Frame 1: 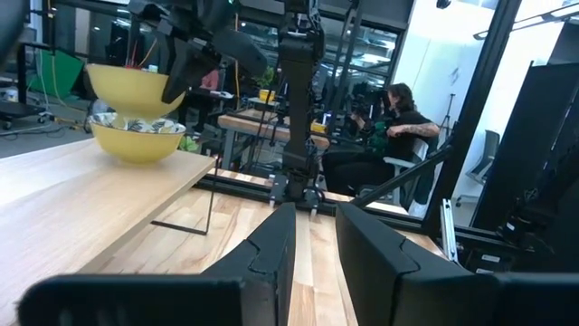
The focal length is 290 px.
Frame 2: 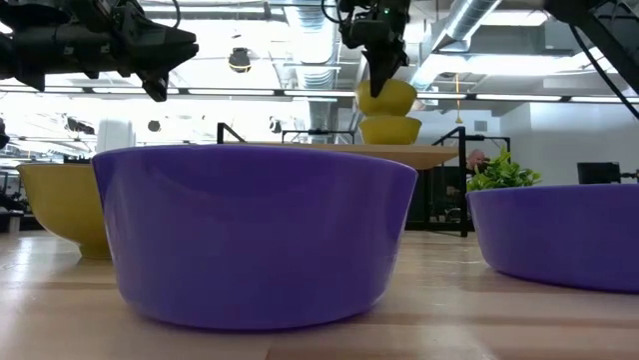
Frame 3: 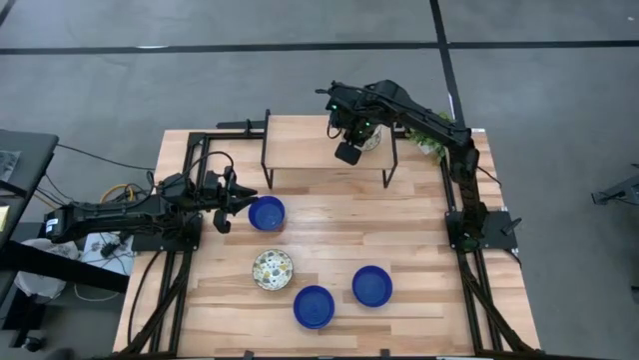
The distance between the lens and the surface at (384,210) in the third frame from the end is 842 millimetres.
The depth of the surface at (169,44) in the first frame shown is 339 millimetres.
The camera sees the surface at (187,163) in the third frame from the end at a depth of 461 millimetres.
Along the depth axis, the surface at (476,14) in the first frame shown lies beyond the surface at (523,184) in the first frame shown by 1539 millimetres.
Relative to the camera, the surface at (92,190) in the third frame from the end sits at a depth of 307 millimetres.
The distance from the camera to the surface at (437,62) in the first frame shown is 4056 millimetres.
